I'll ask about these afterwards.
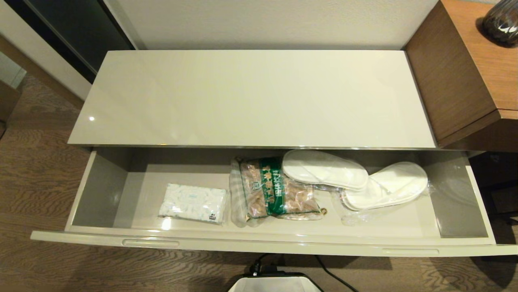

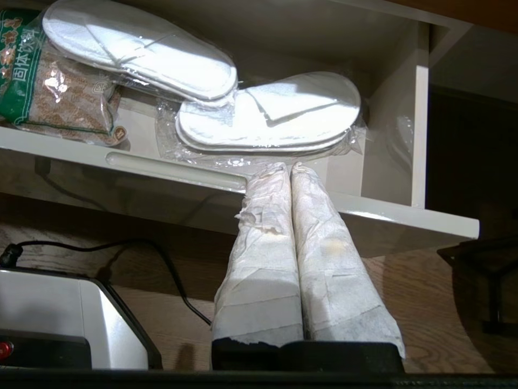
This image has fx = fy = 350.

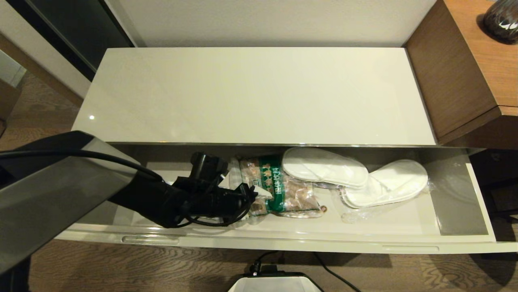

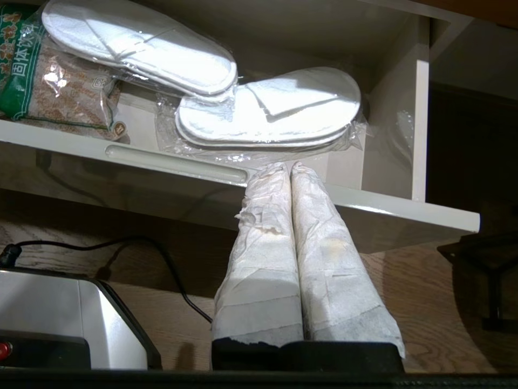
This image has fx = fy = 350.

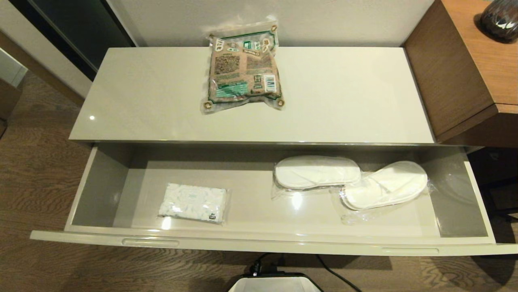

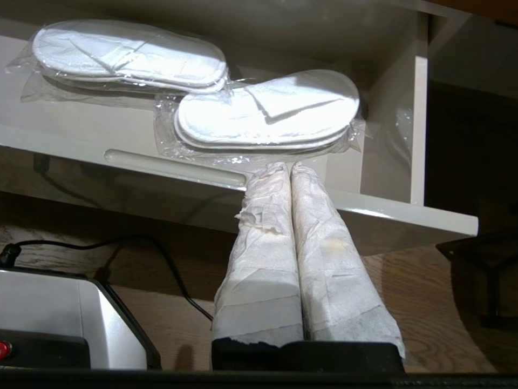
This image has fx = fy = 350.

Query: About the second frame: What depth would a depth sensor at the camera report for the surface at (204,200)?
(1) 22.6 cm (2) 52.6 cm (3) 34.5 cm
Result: (3)
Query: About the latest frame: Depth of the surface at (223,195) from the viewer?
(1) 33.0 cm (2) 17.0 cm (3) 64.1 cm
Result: (1)
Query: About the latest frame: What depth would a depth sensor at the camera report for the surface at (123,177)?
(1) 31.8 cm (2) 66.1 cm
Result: (1)
